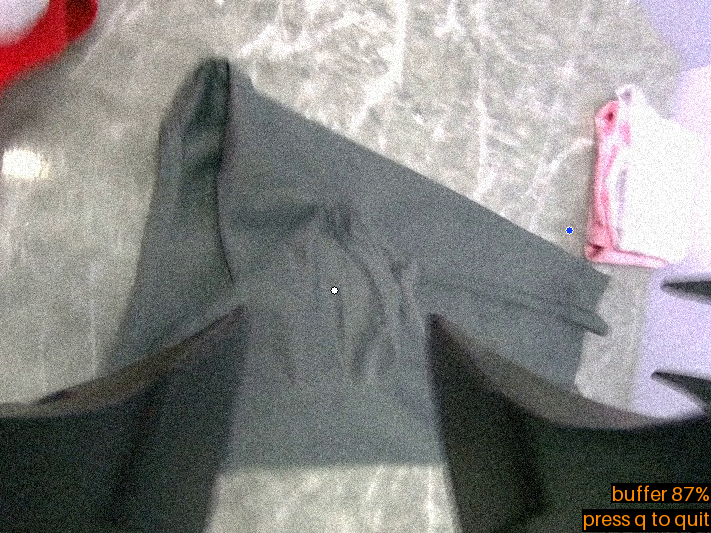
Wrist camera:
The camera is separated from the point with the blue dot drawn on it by 55 cm.
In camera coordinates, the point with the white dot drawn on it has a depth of 33 cm.
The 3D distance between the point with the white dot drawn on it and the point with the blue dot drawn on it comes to 37 cm.
